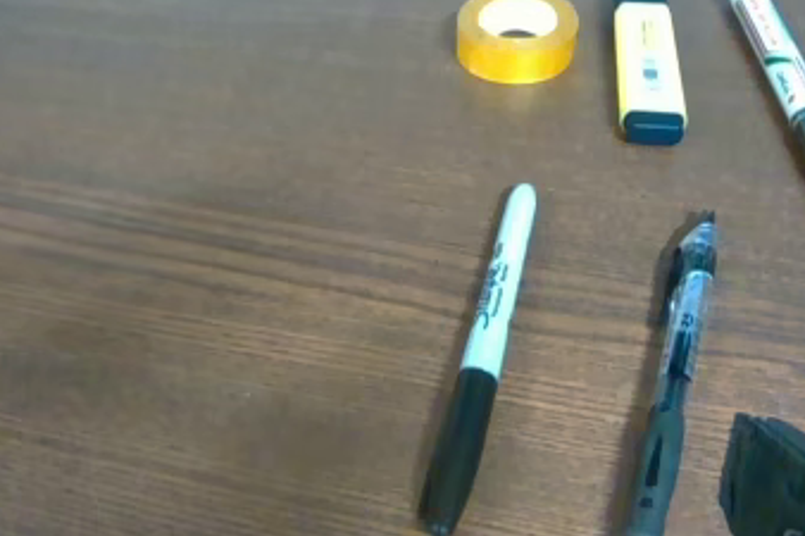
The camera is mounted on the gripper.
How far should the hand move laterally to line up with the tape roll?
2.9 inches right
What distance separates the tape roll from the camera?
14.3 inches
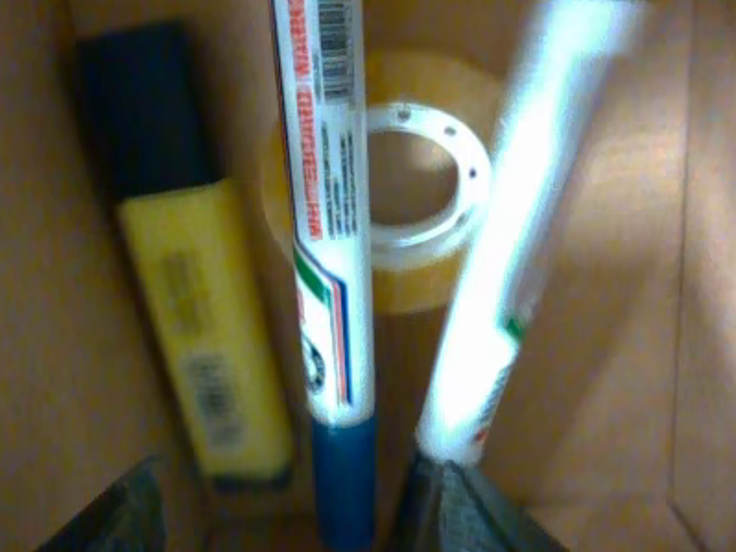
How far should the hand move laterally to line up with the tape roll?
1.0 inches right
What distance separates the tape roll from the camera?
5.0 inches
